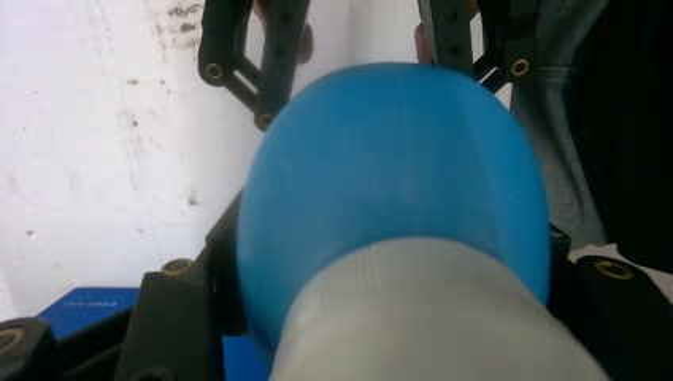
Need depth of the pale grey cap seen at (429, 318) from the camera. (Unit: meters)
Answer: ~0.05 m
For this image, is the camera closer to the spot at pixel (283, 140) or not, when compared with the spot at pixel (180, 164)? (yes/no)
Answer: yes
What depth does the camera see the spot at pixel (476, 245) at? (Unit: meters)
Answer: ~0.07 m
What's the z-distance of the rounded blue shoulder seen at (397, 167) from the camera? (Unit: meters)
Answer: ~0.08 m
